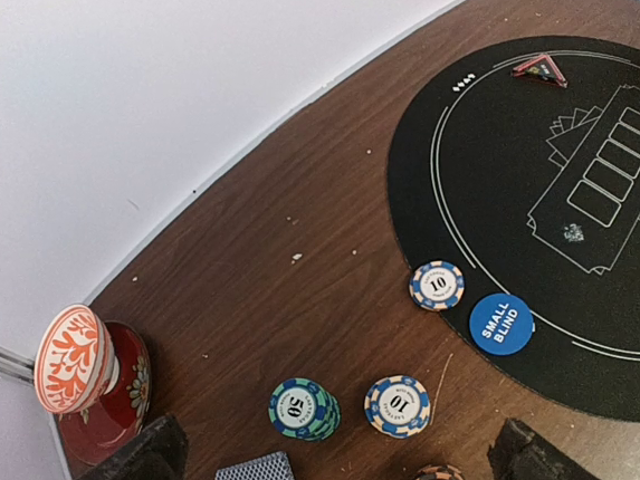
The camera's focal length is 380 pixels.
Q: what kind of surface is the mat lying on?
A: a brown wood-grain tabletop
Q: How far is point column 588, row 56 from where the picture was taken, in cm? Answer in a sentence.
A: It's roughly 36.6 cm from the lens.
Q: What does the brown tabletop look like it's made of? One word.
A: Wood
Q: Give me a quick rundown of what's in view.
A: It's a tabletop set up for poker, with stacks of chips, a round blue button and a black mat with white line markings. A patterned red and white cup or bowl sits on a dark red floral dish near the left edge. The dark gripper tips show at the bottom of the frame.
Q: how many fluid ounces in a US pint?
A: 16 fluid ounces
